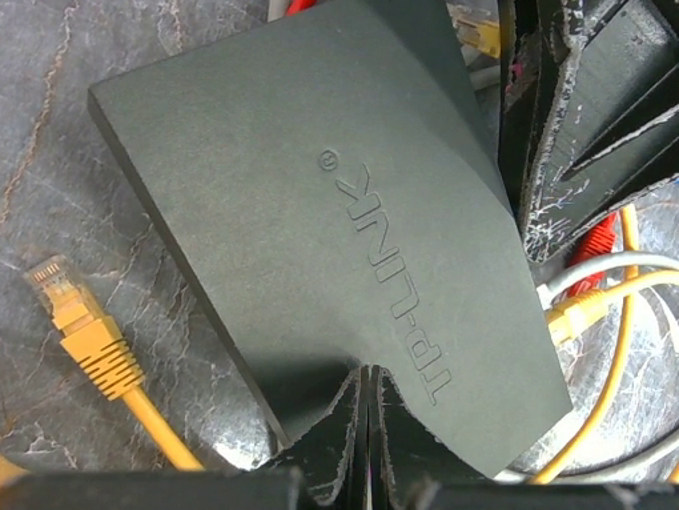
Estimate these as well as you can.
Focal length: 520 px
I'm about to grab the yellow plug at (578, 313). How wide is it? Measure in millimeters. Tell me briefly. Edge to edge, the yellow plug at (578, 313) spans 13 mm.
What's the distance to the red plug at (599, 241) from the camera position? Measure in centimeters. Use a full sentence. From the viewpoint of this photo, the red plug at (599, 241) is 22 cm away.
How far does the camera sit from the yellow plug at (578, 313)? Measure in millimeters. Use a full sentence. The yellow plug at (578, 313) is at a depth of 197 mm.
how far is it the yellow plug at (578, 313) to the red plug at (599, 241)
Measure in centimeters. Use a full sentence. The actual distance between the yellow plug at (578, 313) and the red plug at (599, 241) is close to 4 cm.
